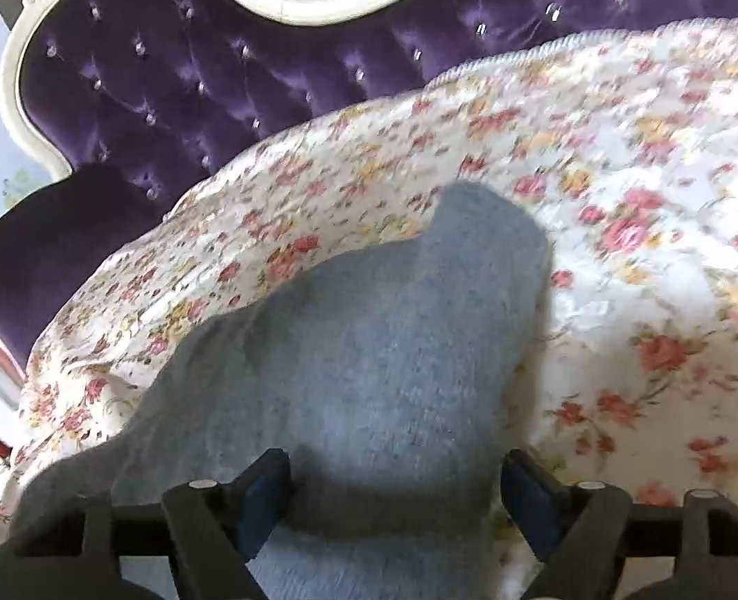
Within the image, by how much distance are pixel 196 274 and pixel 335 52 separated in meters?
0.405

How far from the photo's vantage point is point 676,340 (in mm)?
165

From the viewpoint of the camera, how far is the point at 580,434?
156 mm

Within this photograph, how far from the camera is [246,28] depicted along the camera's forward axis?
68.1cm

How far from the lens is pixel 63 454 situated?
0.973 ft

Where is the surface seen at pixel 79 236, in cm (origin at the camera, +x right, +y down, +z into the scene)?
(-43.7, -10.3, 69.1)

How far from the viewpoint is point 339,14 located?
0.640m

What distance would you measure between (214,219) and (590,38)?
0.451 meters

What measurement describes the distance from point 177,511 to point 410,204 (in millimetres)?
295

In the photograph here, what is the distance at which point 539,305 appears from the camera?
0.208m

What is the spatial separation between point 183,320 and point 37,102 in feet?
1.987

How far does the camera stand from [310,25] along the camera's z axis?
660 millimetres

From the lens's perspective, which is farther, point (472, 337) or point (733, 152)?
point (733, 152)

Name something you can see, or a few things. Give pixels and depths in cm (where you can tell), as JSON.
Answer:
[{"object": "garment", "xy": [390, 358]}, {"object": "purple tufted headboard", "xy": [251, 67], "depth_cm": 70.2}, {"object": "bedspread", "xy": [736, 232], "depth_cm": 18.9}]

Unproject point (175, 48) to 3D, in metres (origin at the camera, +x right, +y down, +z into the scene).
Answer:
(-0.299, -0.390, 0.693)

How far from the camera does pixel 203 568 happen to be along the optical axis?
0.063m

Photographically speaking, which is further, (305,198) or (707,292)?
(305,198)

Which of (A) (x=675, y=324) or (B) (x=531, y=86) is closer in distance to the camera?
(A) (x=675, y=324)
